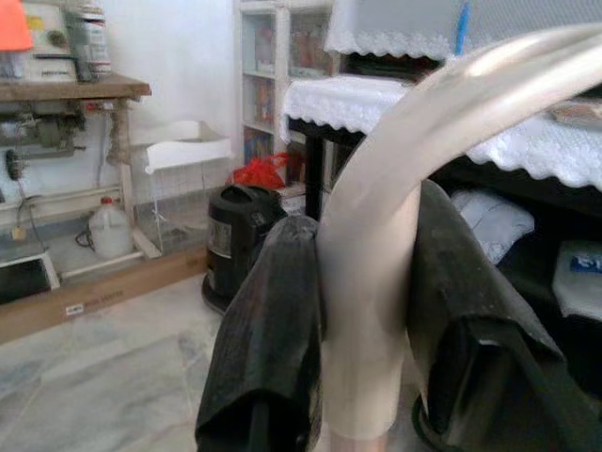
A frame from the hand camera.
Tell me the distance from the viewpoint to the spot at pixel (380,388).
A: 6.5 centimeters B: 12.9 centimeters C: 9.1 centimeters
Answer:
C
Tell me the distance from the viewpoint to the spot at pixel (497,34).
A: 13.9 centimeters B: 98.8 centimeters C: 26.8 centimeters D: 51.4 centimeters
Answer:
B
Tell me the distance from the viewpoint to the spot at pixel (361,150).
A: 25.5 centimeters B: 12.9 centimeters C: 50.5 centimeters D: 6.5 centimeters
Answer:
D
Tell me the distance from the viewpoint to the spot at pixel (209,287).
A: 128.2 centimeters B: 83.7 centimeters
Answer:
A
